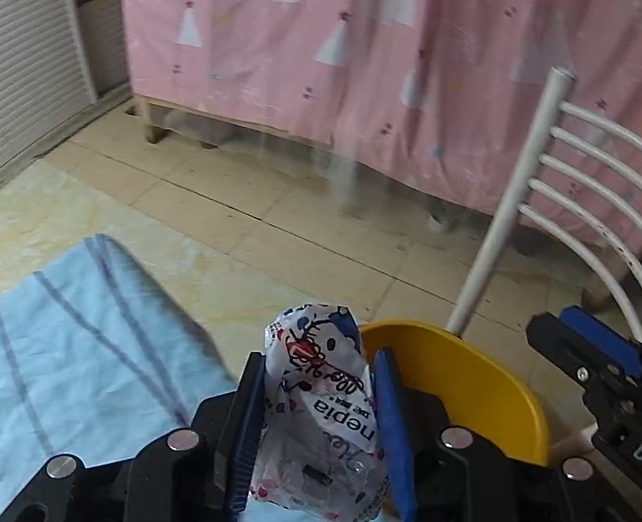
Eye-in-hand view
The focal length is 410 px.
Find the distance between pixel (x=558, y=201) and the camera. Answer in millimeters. around 410 millimeters
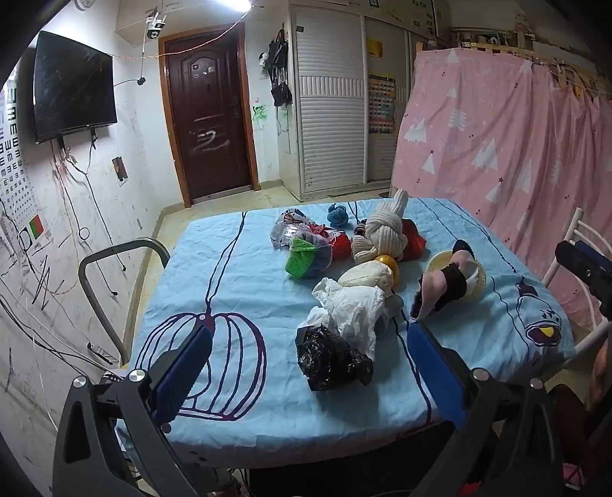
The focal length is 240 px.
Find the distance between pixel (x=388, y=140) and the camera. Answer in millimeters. around 2252 millimeters
